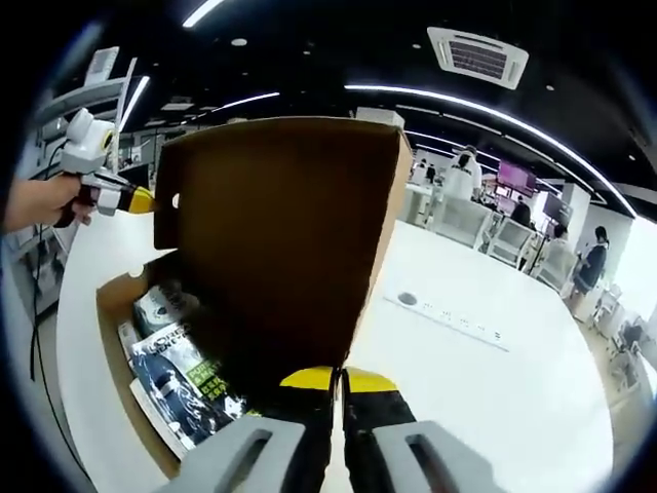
Question: What is the distance between the camera and the table at 494,390? (in meters)
Answer: 0.22 meters from the camera.

Question: Farther one, the point at 427,120 or the flat strip at 452,308?
Answer: The point at 427,120, I'd say.

Question: Depth comparison between the point at 462,143 and the point at 435,249: which is farther?
Answer: The point at 462,143 is farther.

